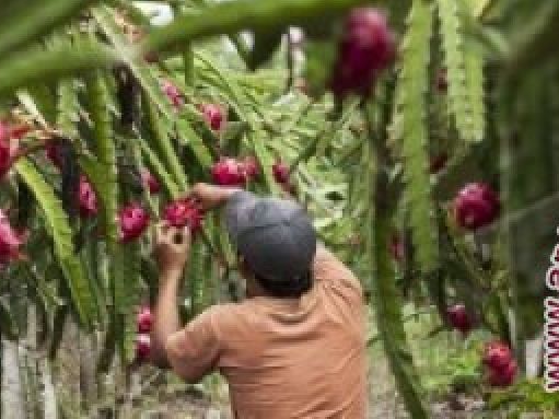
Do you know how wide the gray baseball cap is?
About 0.20 m

